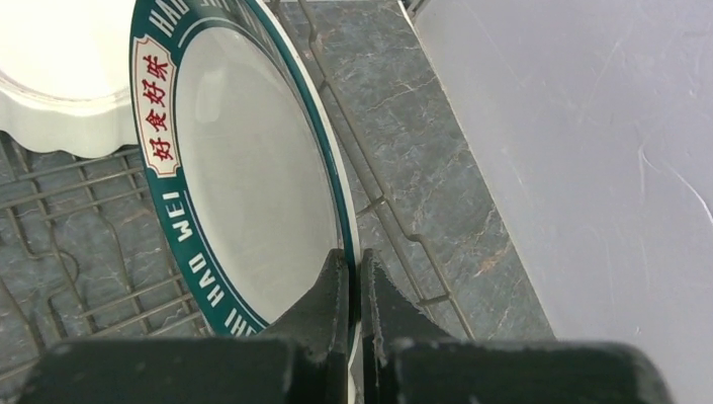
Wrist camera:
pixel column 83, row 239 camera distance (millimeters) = 300
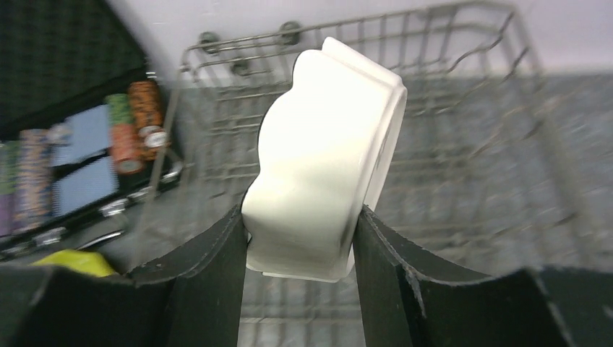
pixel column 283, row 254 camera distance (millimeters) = 137
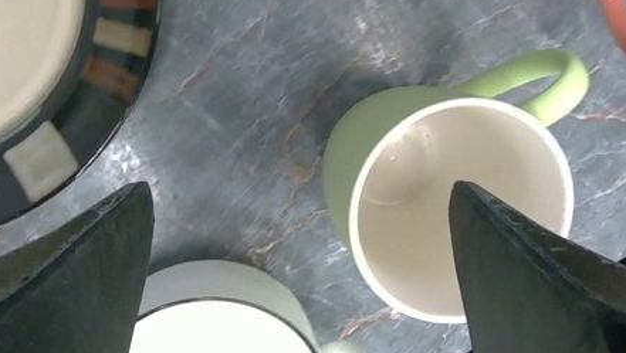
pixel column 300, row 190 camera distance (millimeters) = 309
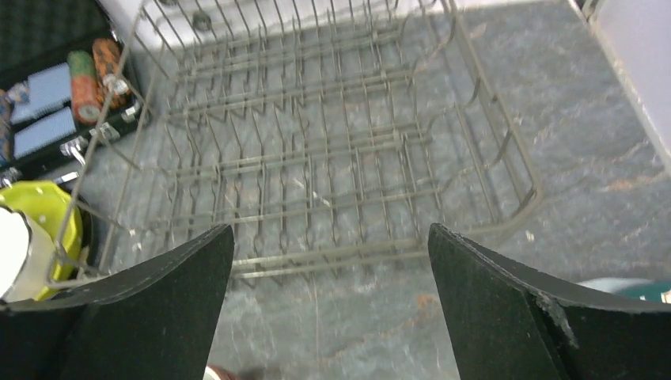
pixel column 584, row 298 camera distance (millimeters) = 68
